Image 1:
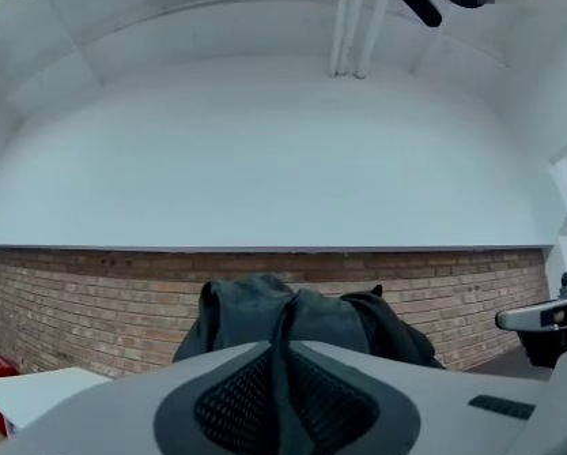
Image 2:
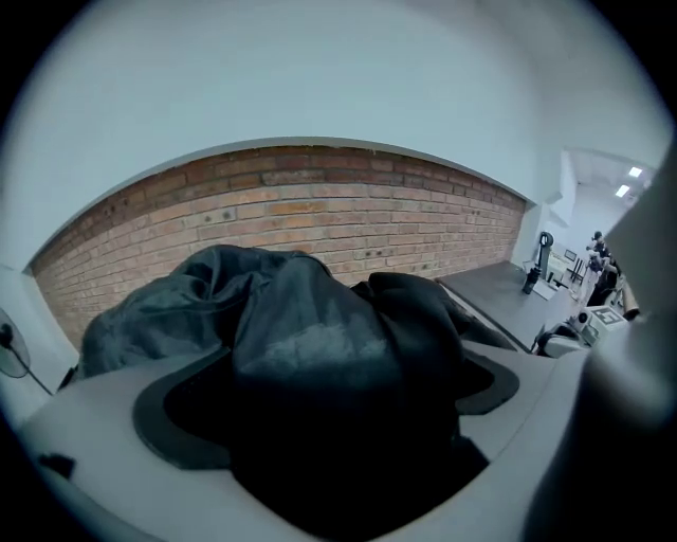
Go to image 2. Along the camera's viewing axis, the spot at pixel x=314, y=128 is 381 millimetres out.
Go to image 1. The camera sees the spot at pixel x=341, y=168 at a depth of 1014 millimetres.
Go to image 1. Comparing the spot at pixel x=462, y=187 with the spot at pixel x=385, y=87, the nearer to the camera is the spot at pixel x=462, y=187.
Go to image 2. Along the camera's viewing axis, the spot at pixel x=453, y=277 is 959 millimetres out.
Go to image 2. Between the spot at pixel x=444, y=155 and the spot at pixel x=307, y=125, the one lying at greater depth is the spot at pixel x=444, y=155.
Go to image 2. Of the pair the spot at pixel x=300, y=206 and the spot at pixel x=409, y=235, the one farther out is the spot at pixel x=409, y=235.
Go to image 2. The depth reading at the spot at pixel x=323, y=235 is 662 millimetres.
